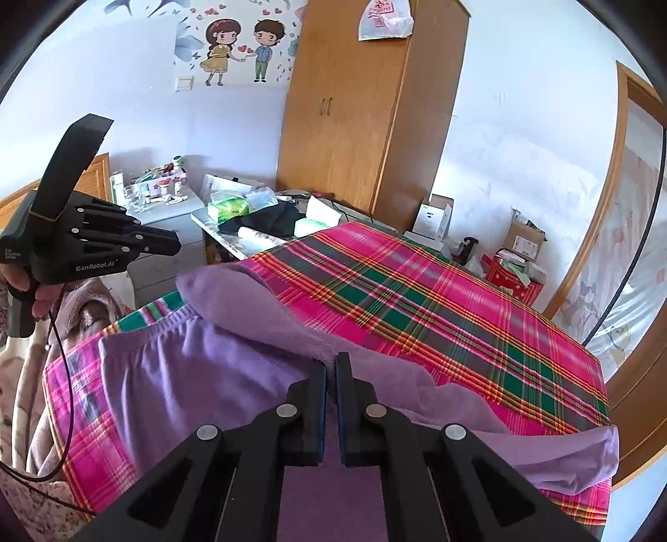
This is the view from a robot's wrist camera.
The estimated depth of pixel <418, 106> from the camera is 90 centimeters.
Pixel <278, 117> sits 131 centimeters from the camera.
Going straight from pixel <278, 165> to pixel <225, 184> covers 53 centimeters.
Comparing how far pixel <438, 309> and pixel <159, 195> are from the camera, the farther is pixel <159, 195>.
